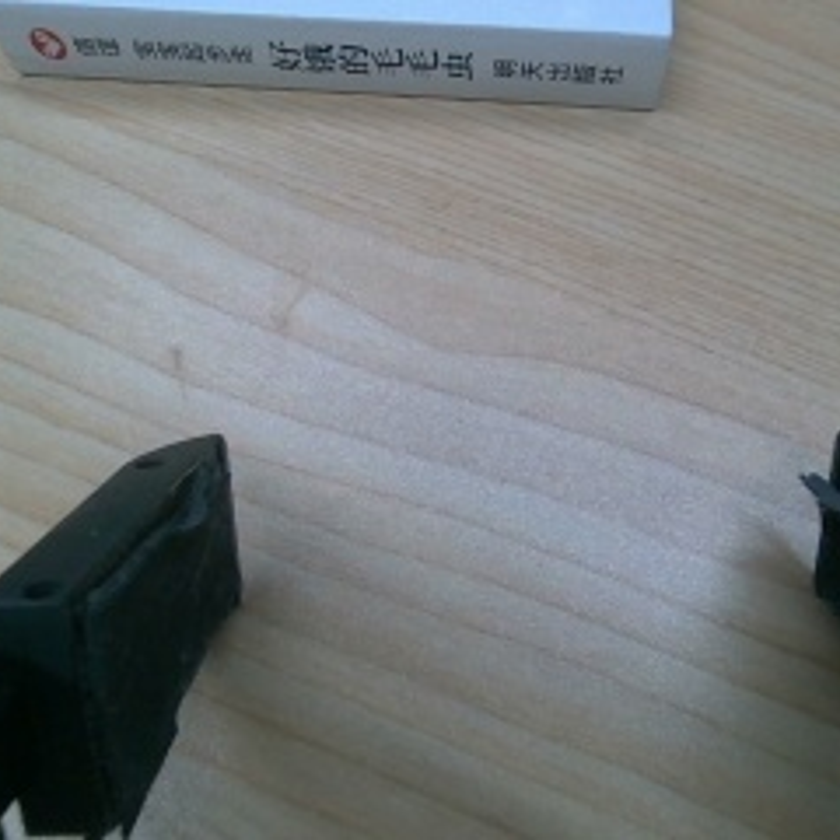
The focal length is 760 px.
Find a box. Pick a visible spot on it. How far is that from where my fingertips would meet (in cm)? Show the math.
Where the fingertips would meet: pixel (524, 464), depth ≈ 11.2 cm
Box: pixel (530, 50), depth ≈ 14.1 cm
Forward = object depth - fingertip depth = 14.1 - 11.2 = 2.9 cm
Right of the fingertips ≈ 0.3 cm
Down from the fingertips ≈ -7.5 cm
Total distance = √(forward² + right² + down²) = √(2.9² + 0.3² + (-7.5)²) = 8.0 cm
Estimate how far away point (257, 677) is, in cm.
9.7
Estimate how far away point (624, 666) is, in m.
0.10
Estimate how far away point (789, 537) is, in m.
0.10
